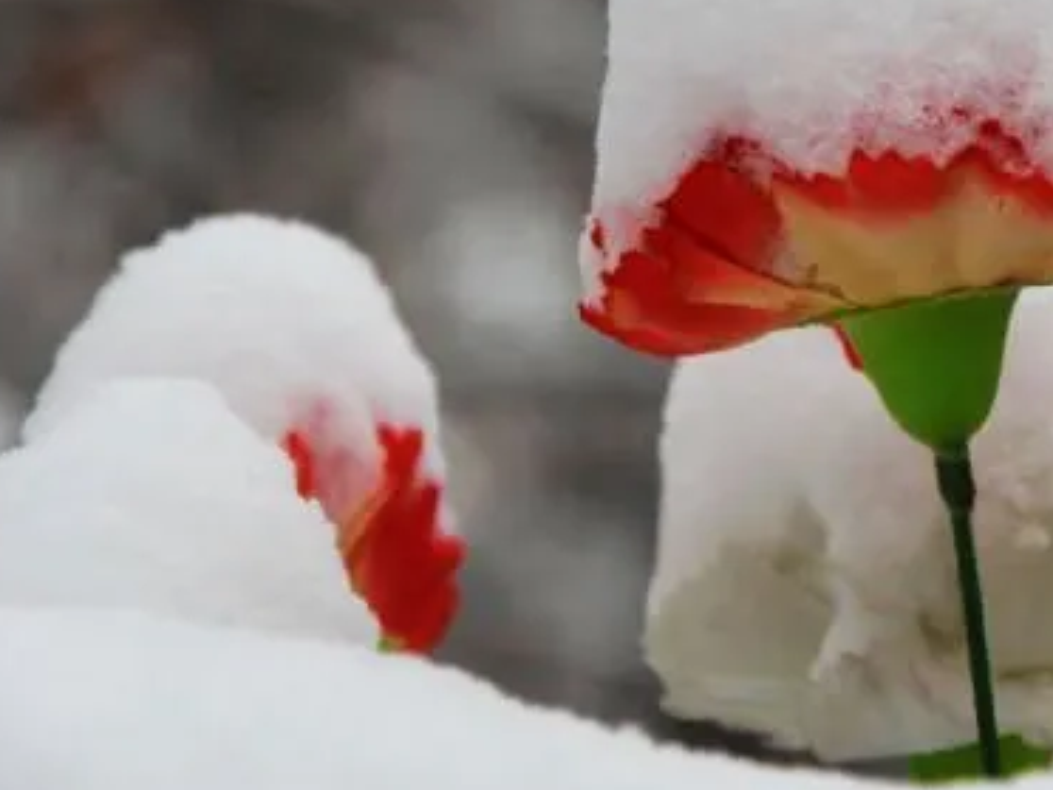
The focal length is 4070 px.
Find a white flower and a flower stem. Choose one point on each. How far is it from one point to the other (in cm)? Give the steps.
White flower: at (873, 539), depth ≈ 45.4 cm
Flower stem: at (972, 598), depth ≈ 40.8 cm
Difference across the image ≈ 1.2 cm
Depth difference = 45.4 - 40.8 = 4.6 cm
Straight-line distance = √(difference across the image² + depth difference²) = √(1.2² + 4.6²) = 4.8 cm
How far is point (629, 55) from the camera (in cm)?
37.5
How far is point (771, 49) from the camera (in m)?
0.366
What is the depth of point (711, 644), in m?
0.472
